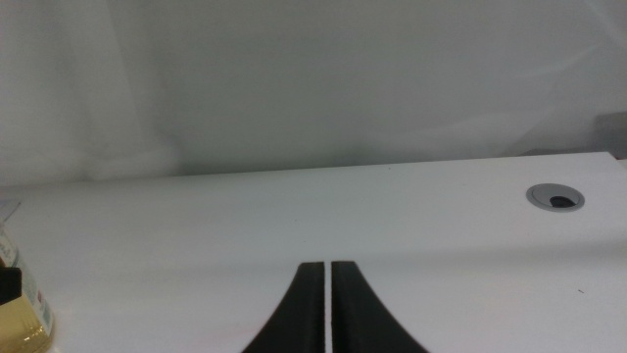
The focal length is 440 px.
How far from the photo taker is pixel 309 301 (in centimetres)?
9.3

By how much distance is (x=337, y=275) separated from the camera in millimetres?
107

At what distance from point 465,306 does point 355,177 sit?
0.775 ft

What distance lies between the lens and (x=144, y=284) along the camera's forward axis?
0.416 meters

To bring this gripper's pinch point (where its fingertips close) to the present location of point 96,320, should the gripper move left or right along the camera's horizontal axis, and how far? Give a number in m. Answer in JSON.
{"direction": "left", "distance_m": 0.187}

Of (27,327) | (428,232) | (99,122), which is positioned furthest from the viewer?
(99,122)

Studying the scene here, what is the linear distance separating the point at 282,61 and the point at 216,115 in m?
0.113

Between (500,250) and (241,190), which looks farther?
(241,190)

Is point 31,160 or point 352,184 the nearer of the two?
point 352,184

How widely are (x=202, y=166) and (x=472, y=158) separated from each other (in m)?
0.370

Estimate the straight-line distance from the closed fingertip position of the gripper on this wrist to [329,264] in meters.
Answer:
0.299

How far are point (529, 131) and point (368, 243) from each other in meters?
0.300

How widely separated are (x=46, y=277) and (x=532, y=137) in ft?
1.944

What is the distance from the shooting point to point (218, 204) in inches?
20.92

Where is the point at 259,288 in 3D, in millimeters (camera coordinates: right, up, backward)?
(-43, -98, -394)

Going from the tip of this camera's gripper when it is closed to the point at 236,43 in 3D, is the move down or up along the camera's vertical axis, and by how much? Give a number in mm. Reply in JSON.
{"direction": "up", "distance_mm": 192}

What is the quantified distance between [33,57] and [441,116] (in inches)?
20.08

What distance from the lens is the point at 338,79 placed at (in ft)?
1.794

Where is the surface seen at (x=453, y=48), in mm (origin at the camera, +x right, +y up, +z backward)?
(173, 154, -526)

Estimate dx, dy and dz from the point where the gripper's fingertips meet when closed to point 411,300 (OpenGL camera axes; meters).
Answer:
(0.078, -0.067, -0.243)

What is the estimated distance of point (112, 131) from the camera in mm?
588

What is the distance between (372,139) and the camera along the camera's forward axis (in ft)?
1.929

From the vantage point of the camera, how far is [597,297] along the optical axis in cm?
34.7

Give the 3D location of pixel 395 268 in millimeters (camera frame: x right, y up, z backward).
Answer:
(79, -80, -398)

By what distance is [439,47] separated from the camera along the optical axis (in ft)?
1.724

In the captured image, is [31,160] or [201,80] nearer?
[201,80]

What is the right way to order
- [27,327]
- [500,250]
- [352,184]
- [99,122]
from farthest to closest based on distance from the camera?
[99,122] > [352,184] > [500,250] > [27,327]
